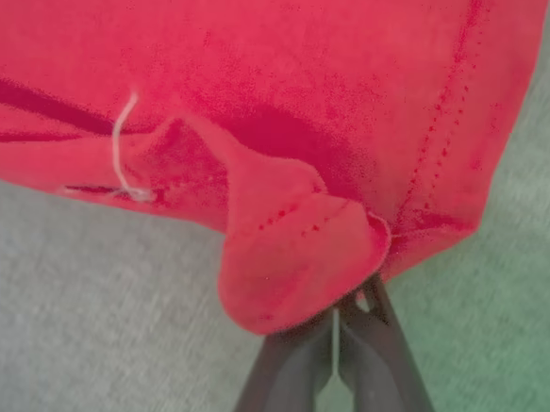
- measured distance the spot at (180,183) to the spot at (531,29) (millimetres): 92
- measured depth of the spot at (180,218) (millimetres): 122
- the spot at (487,295) range from camera (millimetres): 103
- estimated depth of the spot at (149,72) (millimetres): 123
- the spot at (531,29) distance from lens (millimetres): 99
- the spot at (193,400) to the spot at (376,337) straight line (millimetres): 65
